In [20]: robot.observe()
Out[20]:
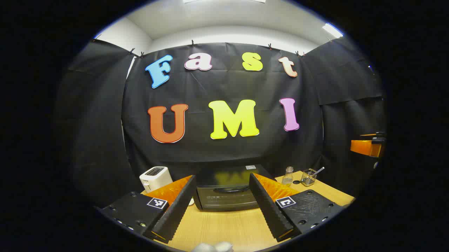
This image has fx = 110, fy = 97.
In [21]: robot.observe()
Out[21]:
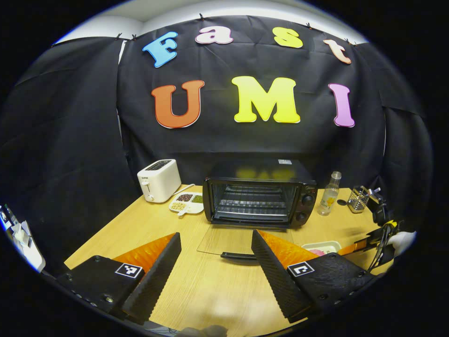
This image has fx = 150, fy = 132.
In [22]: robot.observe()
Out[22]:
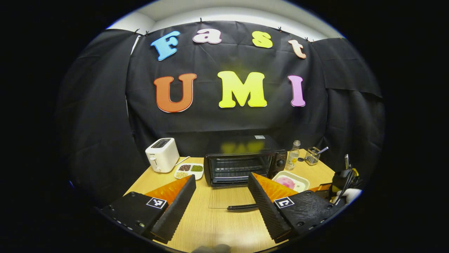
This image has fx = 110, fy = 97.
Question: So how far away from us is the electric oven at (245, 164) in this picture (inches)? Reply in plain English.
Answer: Close to 20.7 inches.

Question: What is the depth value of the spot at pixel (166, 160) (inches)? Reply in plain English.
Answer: It's 19.2 inches away.

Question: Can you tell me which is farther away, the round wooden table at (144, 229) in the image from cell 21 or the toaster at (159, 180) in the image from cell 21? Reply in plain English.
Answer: My answer is the toaster.

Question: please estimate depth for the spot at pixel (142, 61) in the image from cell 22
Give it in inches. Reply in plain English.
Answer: Looks like 20.8 inches.

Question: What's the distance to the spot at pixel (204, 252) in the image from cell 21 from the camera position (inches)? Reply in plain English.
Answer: It's 13.9 inches away.

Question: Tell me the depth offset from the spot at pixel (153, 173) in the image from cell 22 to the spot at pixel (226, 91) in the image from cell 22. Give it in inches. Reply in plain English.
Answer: My estimate is 8.5 inches.

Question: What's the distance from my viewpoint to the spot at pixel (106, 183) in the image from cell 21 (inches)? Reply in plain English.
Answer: That's 24.9 inches.

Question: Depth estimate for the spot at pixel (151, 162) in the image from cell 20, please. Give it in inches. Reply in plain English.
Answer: I'd estimate 25.5 inches.

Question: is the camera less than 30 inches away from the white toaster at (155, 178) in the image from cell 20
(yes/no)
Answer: Yes

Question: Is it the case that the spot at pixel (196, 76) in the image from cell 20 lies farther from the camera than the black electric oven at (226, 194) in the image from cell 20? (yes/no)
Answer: Yes

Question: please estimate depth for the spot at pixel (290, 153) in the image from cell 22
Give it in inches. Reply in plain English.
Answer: About 18.9 inches.

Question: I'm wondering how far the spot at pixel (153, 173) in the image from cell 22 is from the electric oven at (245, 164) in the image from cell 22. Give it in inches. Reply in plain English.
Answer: My estimate is 19.6 inches.

